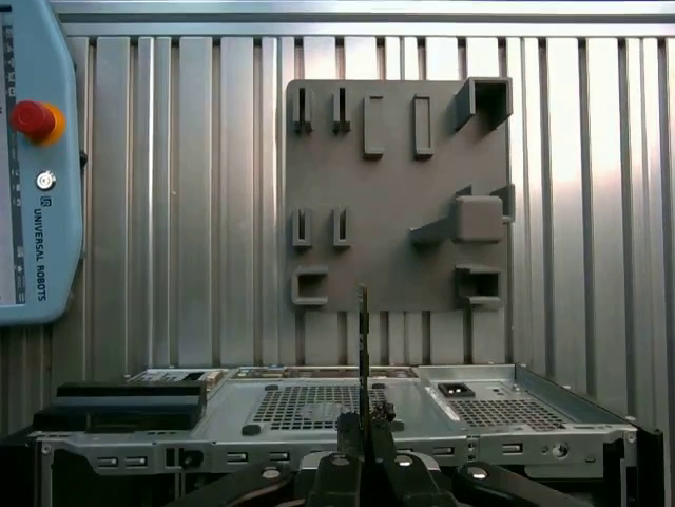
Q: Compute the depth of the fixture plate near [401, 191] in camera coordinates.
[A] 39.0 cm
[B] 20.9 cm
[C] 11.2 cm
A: A
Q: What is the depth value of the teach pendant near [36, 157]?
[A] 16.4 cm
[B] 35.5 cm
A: B
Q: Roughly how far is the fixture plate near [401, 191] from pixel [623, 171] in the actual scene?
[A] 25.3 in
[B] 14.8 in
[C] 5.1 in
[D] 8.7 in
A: D
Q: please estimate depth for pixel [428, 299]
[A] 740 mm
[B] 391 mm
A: B
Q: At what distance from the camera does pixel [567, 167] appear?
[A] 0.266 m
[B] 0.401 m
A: B
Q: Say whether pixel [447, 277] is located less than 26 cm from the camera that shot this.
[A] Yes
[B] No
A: B
